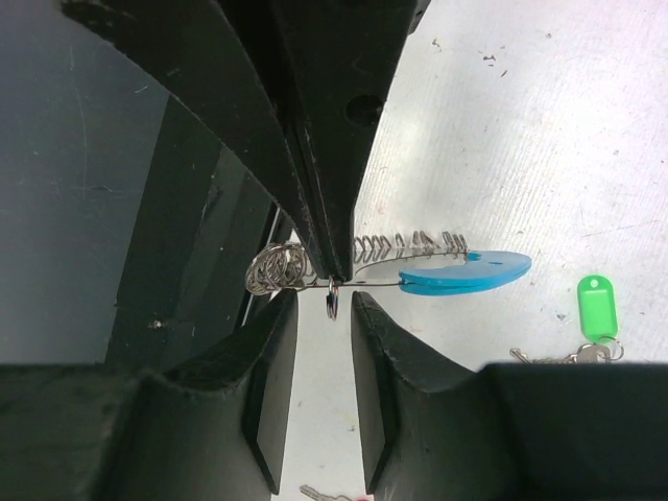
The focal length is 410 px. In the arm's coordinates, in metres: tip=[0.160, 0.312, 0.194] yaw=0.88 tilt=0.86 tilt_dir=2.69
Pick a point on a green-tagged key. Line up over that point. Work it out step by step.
Green-tagged key: pixel (597, 310)
Where the gripper would land: (390, 263)
Error right in the picture ≈ 0.149 m
Error up in the picture ≈ -0.030 m
Picture right, in the arm's axes = (cos(yaw), sin(yaw)) = (cos(0.88), sin(0.88)) = (0.637, 0.771)
Picture up, in the arm's axes = (-sin(yaw), cos(yaw)) = (-0.771, 0.637)
Move = error right * picture right + error up * picture up = 0.149 * (0.637, 0.771) + (-0.030) * (-0.771, 0.637) = (0.118, 0.096) m
New position = tip + move = (0.160, 0.312) + (0.118, 0.096) = (0.278, 0.408) m
Distance to move = sqrt(0.118^2 + 0.096^2) = 0.152 m
Already lined up (within 0.02 m)? 0.152 >= 0.02, so no
